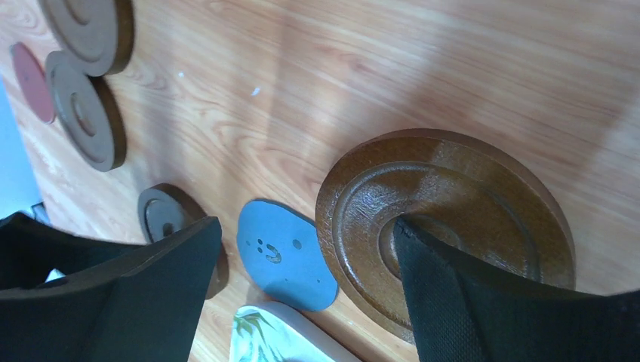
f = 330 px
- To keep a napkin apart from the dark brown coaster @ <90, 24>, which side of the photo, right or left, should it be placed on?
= right
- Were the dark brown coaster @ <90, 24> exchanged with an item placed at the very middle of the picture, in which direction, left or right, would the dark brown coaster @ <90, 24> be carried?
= right
